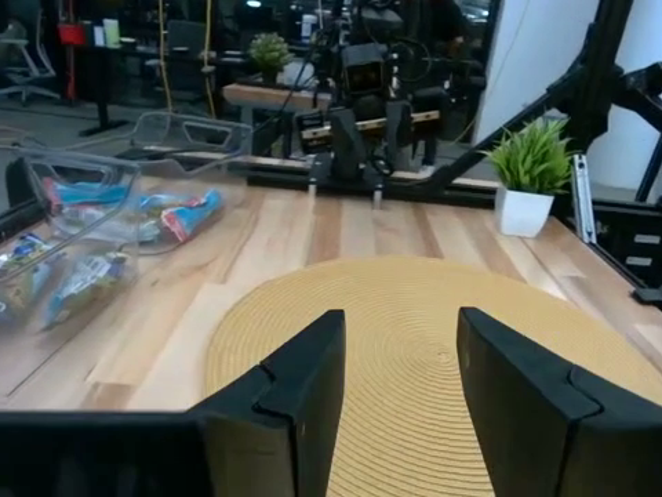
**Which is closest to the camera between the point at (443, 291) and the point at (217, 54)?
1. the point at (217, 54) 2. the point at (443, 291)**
2

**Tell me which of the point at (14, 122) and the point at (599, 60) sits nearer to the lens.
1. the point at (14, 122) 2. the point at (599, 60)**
2

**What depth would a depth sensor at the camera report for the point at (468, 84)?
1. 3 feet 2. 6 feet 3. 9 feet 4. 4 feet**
2

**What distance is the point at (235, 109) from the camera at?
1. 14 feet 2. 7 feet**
2

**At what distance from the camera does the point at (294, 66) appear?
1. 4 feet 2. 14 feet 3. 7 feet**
3

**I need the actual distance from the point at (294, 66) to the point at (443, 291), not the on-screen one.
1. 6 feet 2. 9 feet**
1

